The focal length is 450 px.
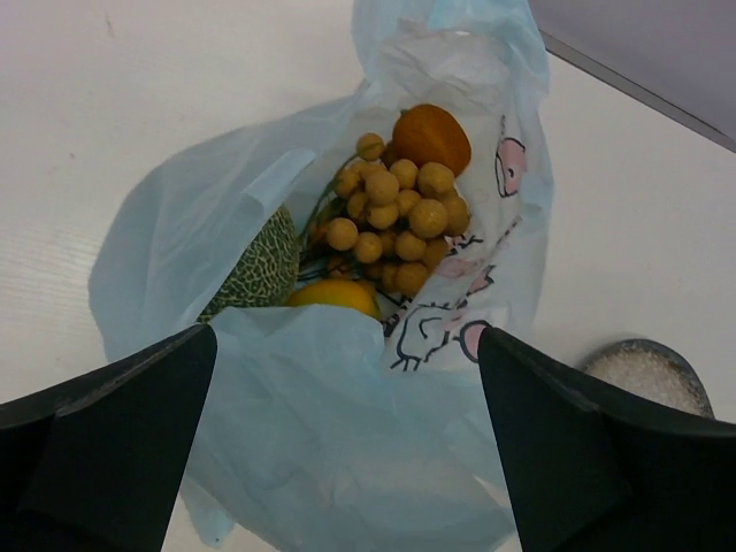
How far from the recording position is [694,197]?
658mm

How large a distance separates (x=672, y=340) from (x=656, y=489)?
2.081ft

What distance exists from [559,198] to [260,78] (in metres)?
0.376

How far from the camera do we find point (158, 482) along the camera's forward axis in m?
0.119

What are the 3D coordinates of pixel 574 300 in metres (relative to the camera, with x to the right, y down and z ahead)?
(0.246, 0.029, 0.532)

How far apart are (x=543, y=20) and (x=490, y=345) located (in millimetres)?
568

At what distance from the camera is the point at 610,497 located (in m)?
0.074

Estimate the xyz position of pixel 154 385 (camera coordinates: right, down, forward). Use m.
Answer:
(-0.057, 0.029, 0.115)

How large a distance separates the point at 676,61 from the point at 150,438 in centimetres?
73.8

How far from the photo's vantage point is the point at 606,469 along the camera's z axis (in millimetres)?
74

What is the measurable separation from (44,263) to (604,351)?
562mm

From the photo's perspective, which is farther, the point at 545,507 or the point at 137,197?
the point at 137,197

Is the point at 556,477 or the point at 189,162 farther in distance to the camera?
the point at 189,162

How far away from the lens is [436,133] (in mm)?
321

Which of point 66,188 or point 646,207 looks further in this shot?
point 646,207

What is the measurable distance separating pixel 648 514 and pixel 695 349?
26.37 inches

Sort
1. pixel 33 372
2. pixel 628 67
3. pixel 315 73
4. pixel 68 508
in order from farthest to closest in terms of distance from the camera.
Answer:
pixel 628 67 > pixel 315 73 > pixel 33 372 > pixel 68 508

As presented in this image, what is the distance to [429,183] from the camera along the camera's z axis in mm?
309

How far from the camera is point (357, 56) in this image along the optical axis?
474mm

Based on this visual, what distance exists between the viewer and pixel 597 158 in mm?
593

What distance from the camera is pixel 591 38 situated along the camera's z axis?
568 mm

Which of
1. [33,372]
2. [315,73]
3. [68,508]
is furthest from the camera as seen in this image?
[315,73]

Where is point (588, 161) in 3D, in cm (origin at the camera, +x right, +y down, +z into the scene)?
(28.8, -15.1, 58.5)
